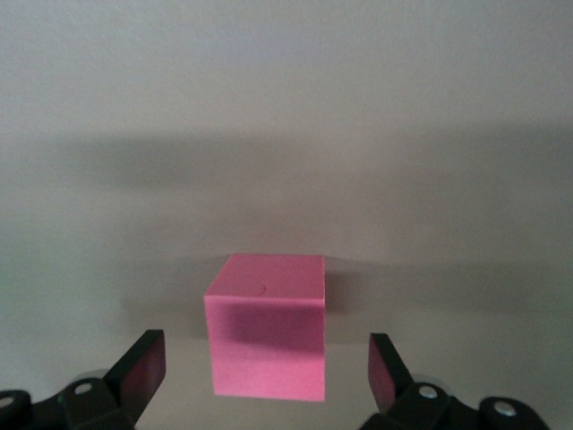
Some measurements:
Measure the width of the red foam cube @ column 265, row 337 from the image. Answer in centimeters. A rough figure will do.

6 centimeters.

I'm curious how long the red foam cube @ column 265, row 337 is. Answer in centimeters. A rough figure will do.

8 centimeters.

